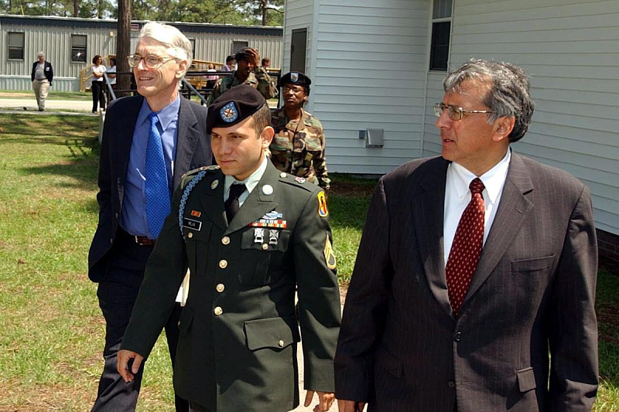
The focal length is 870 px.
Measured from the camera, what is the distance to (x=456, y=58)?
14.0 meters

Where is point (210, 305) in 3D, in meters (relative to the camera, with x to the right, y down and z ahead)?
(-0.37, 0.38, 3.29)

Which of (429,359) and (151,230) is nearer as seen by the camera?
(429,359)

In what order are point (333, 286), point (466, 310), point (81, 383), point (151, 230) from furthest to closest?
point (81, 383), point (151, 230), point (333, 286), point (466, 310)

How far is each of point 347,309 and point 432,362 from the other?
1.21 ft

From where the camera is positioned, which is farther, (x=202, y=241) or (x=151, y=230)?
(x=151, y=230)

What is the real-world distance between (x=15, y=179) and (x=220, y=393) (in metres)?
11.5

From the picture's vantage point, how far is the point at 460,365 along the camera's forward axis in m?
2.70

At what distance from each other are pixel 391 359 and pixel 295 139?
430 centimetres

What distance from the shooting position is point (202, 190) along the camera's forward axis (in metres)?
3.41

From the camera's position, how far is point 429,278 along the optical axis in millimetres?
2732

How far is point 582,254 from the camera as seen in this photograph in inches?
107

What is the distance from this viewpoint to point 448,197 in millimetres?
2846

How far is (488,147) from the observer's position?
2.79 m

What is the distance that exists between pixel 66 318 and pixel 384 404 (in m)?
4.43

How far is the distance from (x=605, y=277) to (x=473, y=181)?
659 cm

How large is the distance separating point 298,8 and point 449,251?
14.0m

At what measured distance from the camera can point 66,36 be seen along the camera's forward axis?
1619 inches

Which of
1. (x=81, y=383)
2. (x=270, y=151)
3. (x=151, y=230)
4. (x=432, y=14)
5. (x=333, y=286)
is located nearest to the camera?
(x=333, y=286)

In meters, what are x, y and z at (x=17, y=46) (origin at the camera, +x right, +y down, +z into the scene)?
(-13.70, -7.48, 40.78)

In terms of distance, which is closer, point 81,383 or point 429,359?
point 429,359

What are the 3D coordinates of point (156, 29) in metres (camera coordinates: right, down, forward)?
(-0.70, -0.81, 3.97)

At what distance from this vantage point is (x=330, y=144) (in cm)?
1536
